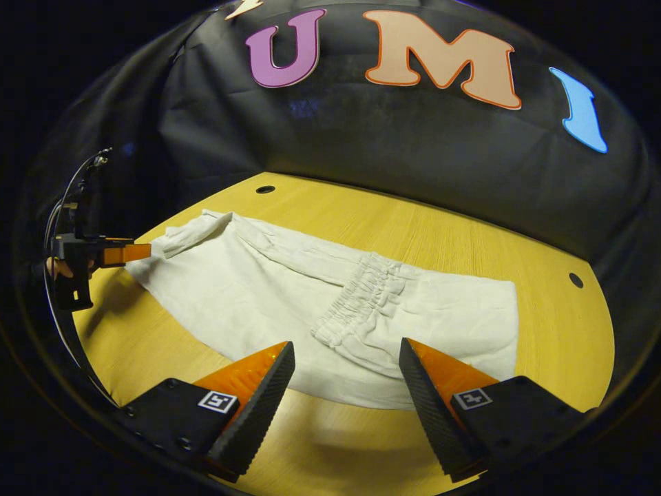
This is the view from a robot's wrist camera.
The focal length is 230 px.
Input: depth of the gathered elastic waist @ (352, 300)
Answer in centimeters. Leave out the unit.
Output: 23.0
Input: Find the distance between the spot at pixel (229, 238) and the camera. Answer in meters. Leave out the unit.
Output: 0.385
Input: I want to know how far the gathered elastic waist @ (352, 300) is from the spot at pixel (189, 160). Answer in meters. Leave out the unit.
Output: 0.823
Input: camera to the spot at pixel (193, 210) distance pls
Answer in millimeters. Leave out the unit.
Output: 548
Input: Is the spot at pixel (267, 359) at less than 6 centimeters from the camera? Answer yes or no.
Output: no
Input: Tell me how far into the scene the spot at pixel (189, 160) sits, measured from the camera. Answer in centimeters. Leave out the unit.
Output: 64.5
